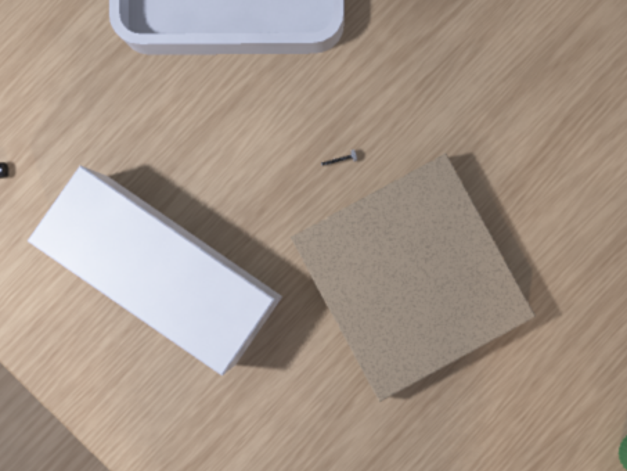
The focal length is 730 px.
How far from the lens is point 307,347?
16.81 inches

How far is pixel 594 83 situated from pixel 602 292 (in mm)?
123

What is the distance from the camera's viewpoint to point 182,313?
0.388 metres

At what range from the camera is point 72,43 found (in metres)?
0.443

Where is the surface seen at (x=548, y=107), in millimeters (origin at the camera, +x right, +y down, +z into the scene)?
(139, -76, 426)

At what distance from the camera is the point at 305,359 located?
0.427 meters

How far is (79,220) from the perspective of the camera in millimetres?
393

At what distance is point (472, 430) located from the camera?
1.377 ft

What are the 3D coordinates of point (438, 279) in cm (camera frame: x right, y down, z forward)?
(6.9, 2.4, 40.4)

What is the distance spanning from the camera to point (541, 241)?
0.423 m

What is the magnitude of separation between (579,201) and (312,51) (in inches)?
7.08

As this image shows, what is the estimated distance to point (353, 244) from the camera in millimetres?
407
